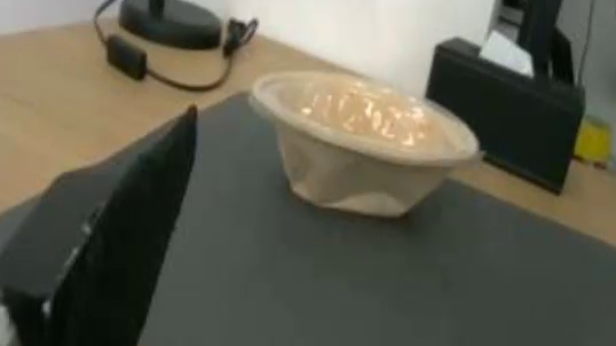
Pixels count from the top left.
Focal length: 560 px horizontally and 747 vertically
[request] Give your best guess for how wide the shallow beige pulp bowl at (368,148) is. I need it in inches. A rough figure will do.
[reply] 6in
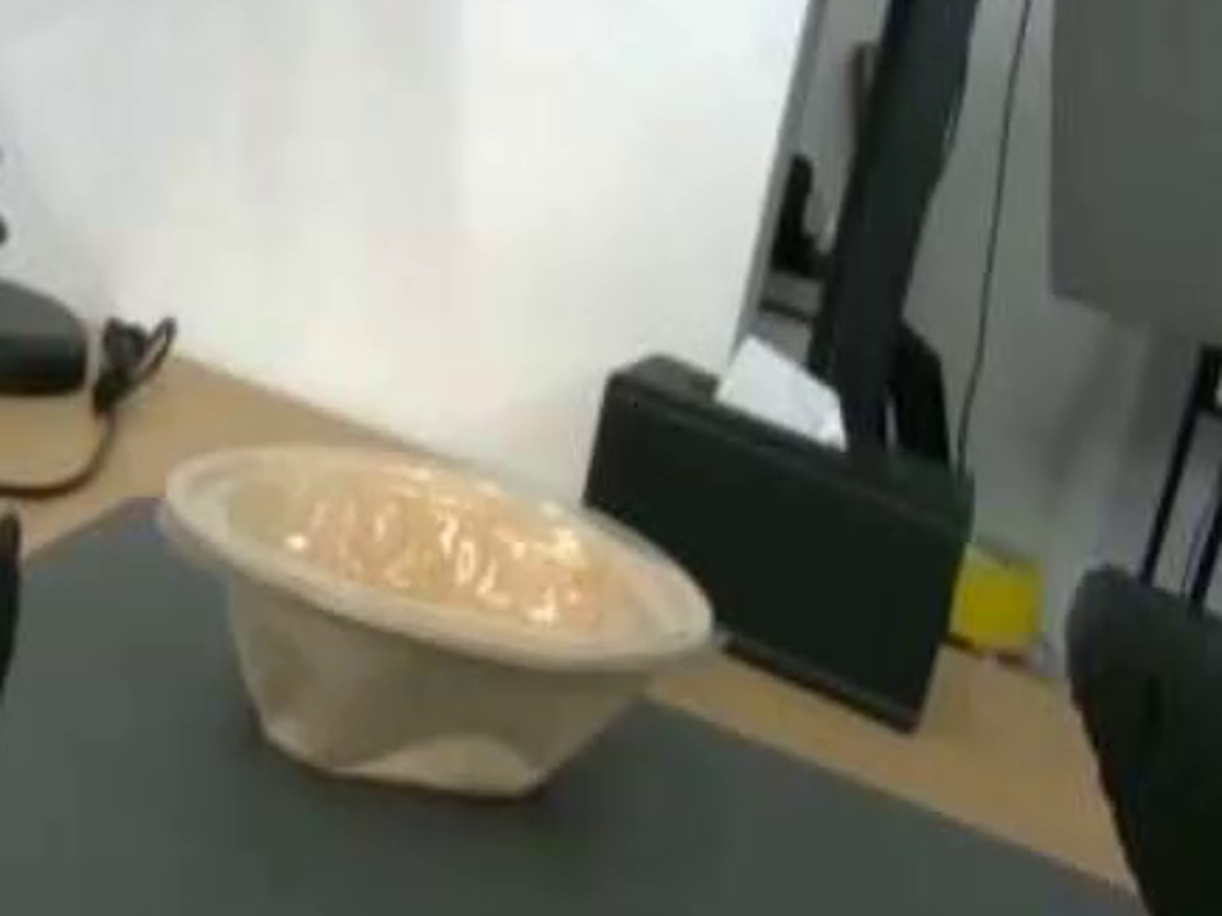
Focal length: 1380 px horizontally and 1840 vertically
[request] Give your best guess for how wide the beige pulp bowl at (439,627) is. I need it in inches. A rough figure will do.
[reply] 6in
